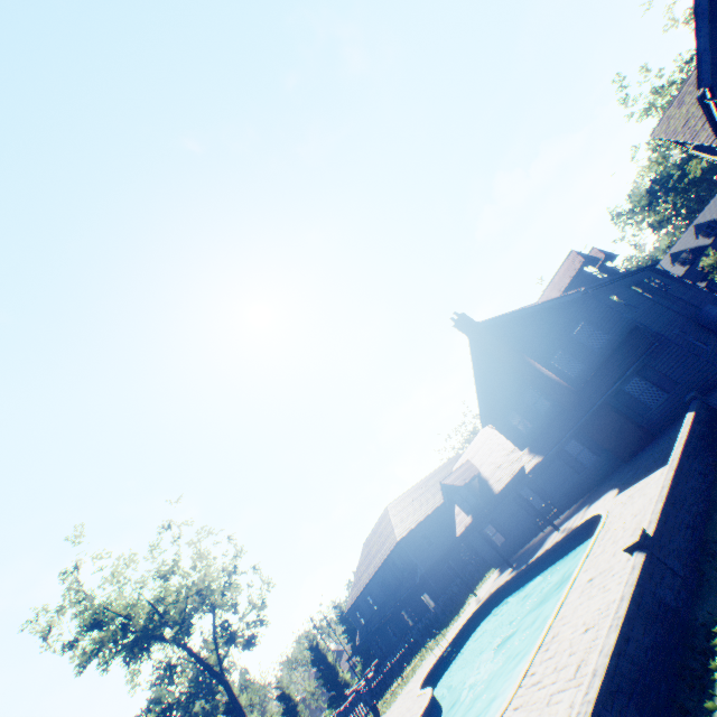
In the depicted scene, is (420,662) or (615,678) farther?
(420,662)

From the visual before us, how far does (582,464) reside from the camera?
20891mm

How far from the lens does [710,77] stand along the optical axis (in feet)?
37.2

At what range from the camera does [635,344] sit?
56.1 ft

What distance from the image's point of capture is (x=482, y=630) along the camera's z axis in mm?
21094

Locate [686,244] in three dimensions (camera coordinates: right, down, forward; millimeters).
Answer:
(57129, -19824, 62500)

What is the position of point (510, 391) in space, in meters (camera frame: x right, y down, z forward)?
(9.77, 2.13, 23.08)

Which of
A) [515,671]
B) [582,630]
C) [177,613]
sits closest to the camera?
[582,630]

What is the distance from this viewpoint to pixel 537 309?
2067 centimetres

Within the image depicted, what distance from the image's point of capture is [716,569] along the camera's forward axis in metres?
6.23

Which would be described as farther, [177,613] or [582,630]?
[177,613]

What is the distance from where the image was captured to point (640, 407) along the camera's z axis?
18.2m

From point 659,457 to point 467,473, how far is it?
1588cm

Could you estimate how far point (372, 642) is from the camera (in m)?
44.0

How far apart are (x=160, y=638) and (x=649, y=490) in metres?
34.9

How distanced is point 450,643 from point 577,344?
18.2 metres

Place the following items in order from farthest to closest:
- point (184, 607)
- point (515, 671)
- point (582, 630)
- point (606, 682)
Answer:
point (184, 607), point (515, 671), point (582, 630), point (606, 682)

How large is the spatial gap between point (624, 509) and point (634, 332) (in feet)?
29.3

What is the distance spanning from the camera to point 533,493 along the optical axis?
77.4 ft

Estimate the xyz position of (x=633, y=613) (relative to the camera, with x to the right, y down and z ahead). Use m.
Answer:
(4.36, 4.04, 5.68)

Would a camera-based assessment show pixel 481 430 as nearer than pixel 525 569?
No

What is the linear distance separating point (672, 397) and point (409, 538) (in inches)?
1047

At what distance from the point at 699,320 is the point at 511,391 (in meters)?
11.2
